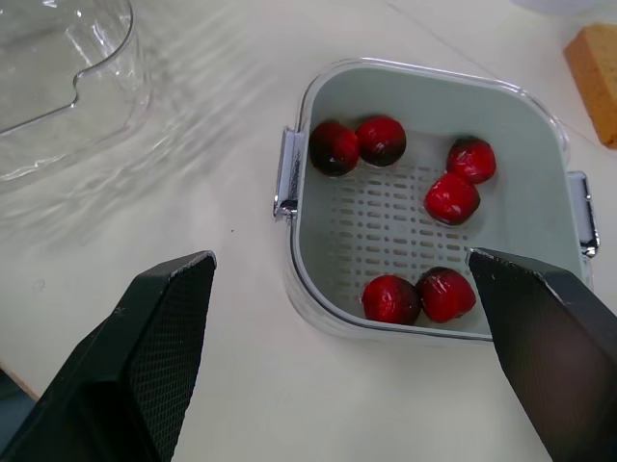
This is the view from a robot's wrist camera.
> Hey, how wide's the red cherry at 446,294?
approx. 1.1 in
> I want the one farther from the camera, the red cherry at 446,294 or the colander at 361,226.
the colander
